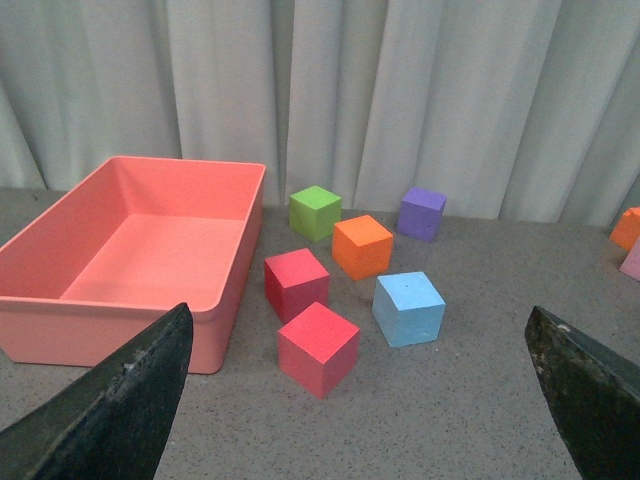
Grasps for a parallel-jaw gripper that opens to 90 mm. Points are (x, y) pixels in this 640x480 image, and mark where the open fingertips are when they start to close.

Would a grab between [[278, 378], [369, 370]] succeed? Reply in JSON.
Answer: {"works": false, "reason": "slips"}

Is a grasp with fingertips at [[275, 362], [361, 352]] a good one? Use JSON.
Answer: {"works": true}

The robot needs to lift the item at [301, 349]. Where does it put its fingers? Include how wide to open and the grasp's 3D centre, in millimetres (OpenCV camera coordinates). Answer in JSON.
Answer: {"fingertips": [[275, 344], [360, 347]], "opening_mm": 90, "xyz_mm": [-1, 105, 419]}

